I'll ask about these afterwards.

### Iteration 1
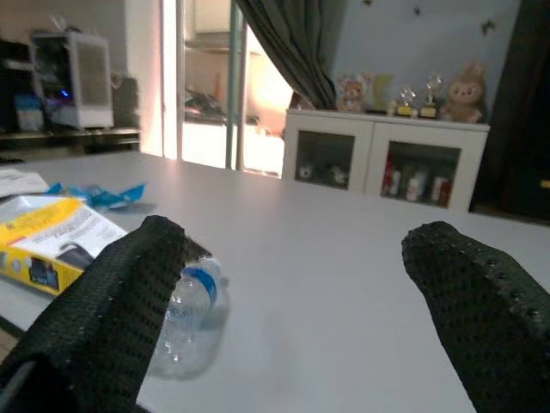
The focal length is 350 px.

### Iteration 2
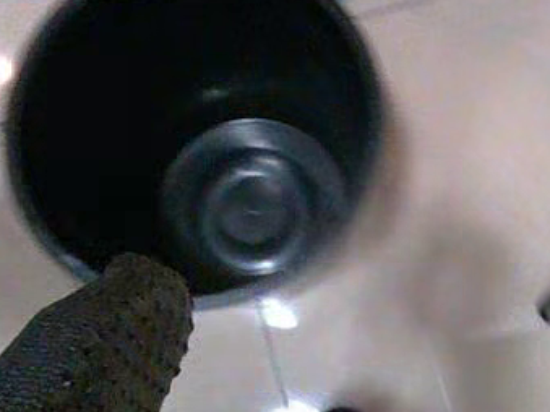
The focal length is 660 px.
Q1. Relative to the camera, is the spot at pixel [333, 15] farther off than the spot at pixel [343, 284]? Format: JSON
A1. {"estimate": false}

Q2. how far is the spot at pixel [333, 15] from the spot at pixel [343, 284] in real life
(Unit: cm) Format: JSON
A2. {"estimate_cm": 30}

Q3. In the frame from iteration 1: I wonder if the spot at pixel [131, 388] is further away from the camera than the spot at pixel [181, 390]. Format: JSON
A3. {"estimate": false}

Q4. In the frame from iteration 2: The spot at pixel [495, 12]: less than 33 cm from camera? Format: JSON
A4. {"estimate": false}

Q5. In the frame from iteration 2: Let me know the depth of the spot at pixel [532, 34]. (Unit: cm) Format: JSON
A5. {"estimate_cm": 69}

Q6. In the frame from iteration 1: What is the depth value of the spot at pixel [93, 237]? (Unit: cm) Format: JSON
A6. {"estimate_cm": 40}

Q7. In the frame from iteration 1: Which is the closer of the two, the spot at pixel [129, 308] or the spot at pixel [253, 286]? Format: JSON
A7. {"estimate": "spot at pixel [129, 308]"}

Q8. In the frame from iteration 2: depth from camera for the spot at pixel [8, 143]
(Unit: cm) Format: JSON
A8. {"estimate_cm": 47}

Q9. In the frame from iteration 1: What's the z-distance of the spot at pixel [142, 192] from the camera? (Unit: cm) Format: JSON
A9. {"estimate_cm": 64}

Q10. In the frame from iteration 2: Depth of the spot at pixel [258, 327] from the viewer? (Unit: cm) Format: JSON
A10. {"estimate_cm": 67}

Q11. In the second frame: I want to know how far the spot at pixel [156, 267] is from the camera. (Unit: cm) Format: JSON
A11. {"estimate_cm": 10}

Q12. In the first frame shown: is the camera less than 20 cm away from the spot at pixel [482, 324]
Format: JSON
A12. {"estimate": true}

